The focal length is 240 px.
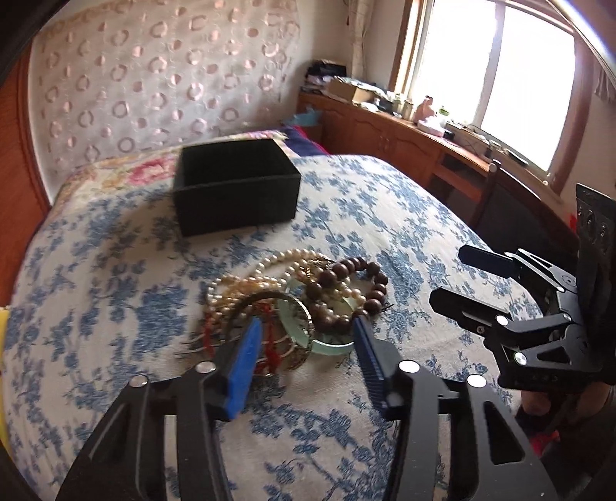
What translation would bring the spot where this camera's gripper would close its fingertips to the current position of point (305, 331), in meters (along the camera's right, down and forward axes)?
(-0.001, 0.009, 0.017)

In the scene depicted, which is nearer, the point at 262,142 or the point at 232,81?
the point at 262,142

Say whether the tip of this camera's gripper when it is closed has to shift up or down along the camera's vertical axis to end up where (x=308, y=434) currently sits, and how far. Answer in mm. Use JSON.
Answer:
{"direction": "down", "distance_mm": 72}

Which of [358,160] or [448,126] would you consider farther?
[448,126]

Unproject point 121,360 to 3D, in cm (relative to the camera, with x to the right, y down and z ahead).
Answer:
(-13.9, 7.3, 12.4)

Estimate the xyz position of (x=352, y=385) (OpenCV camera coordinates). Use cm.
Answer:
(3.1, 8.5, 14.6)

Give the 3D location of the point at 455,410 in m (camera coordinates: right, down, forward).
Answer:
(0.051, 0.051, 0.058)

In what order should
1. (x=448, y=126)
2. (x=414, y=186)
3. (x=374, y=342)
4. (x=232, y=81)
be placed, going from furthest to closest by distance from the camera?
(x=232, y=81)
(x=448, y=126)
(x=414, y=186)
(x=374, y=342)

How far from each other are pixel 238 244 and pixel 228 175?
0.13m

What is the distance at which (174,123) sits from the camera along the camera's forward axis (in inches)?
57.55

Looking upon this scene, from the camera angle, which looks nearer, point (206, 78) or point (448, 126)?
point (448, 126)

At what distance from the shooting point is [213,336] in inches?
5.81

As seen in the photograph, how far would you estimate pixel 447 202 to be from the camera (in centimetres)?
144.8

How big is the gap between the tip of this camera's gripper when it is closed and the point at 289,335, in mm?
29

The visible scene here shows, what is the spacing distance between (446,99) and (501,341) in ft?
6.38

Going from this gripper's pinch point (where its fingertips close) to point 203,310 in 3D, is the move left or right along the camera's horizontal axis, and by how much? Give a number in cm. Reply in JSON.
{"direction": "left", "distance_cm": 8.1}

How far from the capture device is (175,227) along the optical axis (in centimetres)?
22.8

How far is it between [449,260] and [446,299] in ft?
0.53

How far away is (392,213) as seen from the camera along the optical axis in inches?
12.06

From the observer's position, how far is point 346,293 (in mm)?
182

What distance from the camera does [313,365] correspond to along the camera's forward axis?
15.4cm

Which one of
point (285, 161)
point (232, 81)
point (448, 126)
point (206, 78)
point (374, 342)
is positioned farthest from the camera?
point (232, 81)

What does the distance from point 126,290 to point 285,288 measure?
5.77 inches

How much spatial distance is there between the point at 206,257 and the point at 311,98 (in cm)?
209.0

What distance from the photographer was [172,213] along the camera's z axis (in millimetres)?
244

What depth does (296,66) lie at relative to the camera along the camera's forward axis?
1597mm

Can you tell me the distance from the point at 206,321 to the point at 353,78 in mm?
2220
